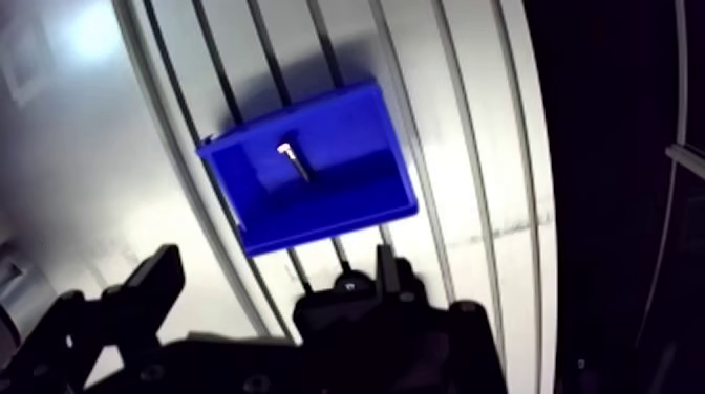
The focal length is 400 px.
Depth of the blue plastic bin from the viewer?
~359 mm.
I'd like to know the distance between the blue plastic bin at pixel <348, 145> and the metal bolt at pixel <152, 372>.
~298 mm.
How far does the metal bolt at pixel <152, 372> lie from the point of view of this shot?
~81 mm.
